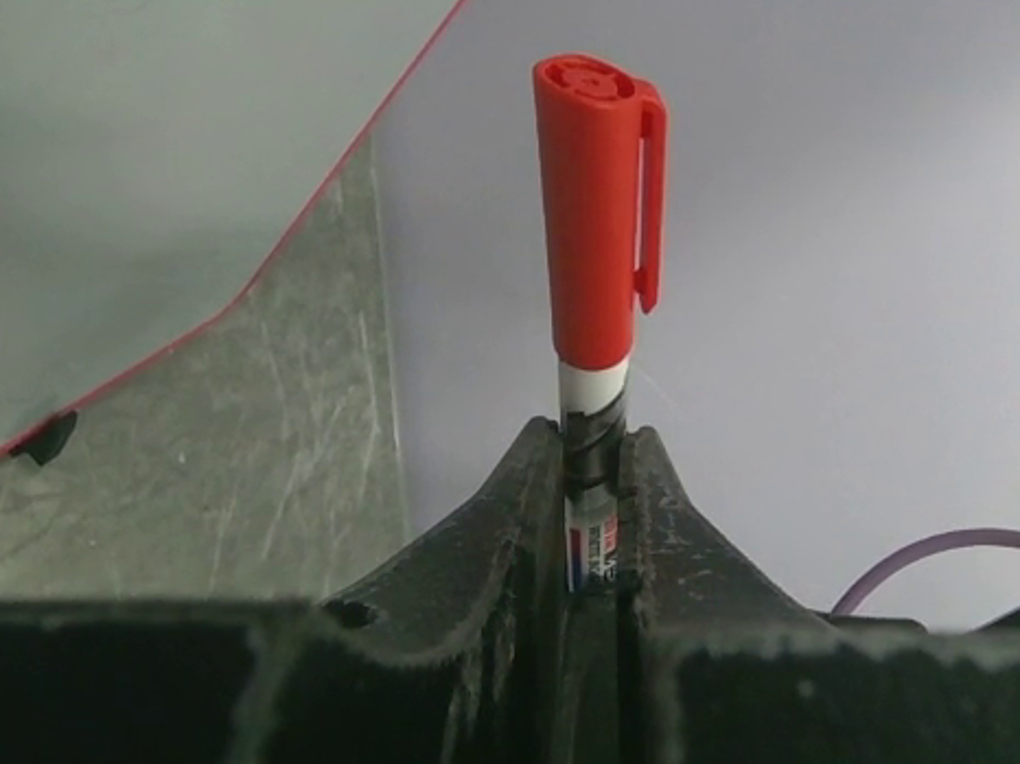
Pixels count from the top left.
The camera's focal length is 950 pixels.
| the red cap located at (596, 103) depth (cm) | 10.4 |
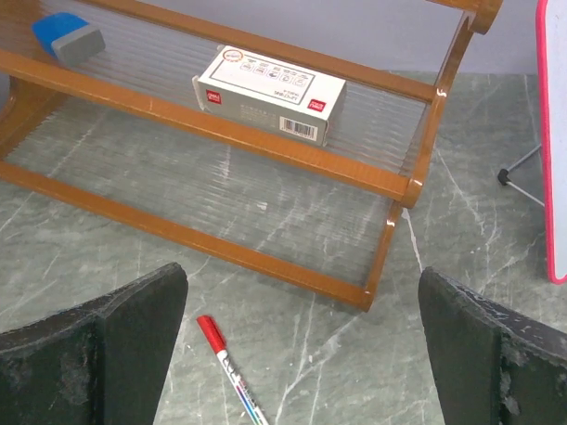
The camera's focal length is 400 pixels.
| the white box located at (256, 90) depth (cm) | 32.1 |
